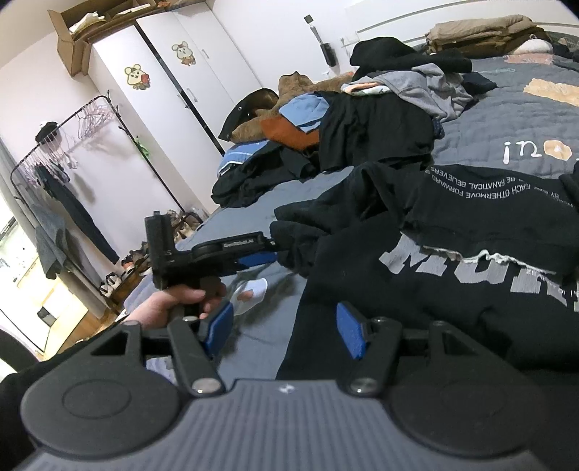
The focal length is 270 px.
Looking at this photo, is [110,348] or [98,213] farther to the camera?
[98,213]

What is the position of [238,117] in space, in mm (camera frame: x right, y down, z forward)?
(-191, -511, 1004)

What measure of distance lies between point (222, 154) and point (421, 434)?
2228 mm

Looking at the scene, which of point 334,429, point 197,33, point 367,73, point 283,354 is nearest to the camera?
point 334,429

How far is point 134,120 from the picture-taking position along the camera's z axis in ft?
5.492

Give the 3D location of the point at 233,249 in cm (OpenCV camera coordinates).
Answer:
(-5.9, 0.7, 30.7)

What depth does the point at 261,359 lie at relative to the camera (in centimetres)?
28.4

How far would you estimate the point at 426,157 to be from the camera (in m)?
0.398

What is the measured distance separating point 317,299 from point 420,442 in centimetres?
24.6

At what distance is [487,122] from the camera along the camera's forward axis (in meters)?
0.397

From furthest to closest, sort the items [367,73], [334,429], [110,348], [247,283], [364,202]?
[367,73] → [247,283] → [364,202] → [110,348] → [334,429]

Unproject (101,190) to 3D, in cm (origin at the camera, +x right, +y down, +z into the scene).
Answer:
(-154.4, -44.3, 185.2)

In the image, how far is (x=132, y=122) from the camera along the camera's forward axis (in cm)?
170.2

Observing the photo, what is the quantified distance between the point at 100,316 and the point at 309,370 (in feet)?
7.488

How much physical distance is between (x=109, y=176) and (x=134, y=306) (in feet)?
6.095

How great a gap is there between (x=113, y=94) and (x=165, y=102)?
1.575 ft

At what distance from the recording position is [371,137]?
517 mm

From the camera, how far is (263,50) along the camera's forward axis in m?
1.942

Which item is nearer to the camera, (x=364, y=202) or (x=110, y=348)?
(x=110, y=348)

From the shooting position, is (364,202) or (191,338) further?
(364,202)

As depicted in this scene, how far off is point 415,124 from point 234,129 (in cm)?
76.0

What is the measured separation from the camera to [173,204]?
2.229m

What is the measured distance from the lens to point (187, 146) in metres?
1.885
